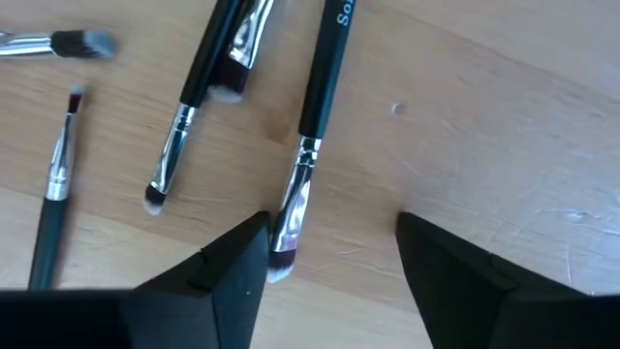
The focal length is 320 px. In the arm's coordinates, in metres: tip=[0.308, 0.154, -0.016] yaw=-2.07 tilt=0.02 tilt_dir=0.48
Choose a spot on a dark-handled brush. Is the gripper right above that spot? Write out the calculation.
Dark-handled brush: pixel (292, 228)
Where the gripper would land: (339, 225)
Offset right in the picture ≈ -0.016 m
Offset up in the picture ≈ 0.002 m
Picture right, in the arm's axes = (cos(yaw), sin(yaw)) = (cos(-2.07), sin(-2.07)) = (-0.479, -0.878)
Picture up, in the arm's axes = (-sin(yaw), cos(yaw)) = (0.878, -0.479)
Move = offset right * picture right + offset up * picture up = -0.016 * (-0.479, -0.878) + 0.002 * (0.878, -0.479) = (0.009, 0.013) m
Target = tip + move = (0.308, 0.154) + (0.009, 0.013) = (0.317, 0.167) m
Length of the move = sqrt(0.009^2 + 0.013^2) = 0.016 m
Lined up (within 0.02 m)? 0.016 < 0.02, so yes
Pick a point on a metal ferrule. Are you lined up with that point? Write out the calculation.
Metal ferrule: pixel (246, 40)
Where the gripper would land: (339, 225)
Offset right in the picture ≈ -0.027 m
Offset up in the picture ≈ 0.059 m
Picture right, in the arm's axes = (cos(yaw), sin(yaw)) = (cos(-2.07), sin(-2.07)) = (-0.479, -0.878)
Picture up, in the arm's axes = (-sin(yaw), cos(yaw)) = (0.878, -0.479)
Move = offset right * picture right + offset up * picture up = -0.027 * (-0.479, -0.878) + 0.059 * (0.878, -0.479) = (0.065, -0.005) m
Target = tip + move = (0.308, 0.154) + (0.065, -0.005) = (0.373, 0.149) m
Length of the move = sqrt(0.065^2 + (-0.005)^2) = 0.065 m
Lined up (within 0.02 m)? 0.065 >= 0.02, so no
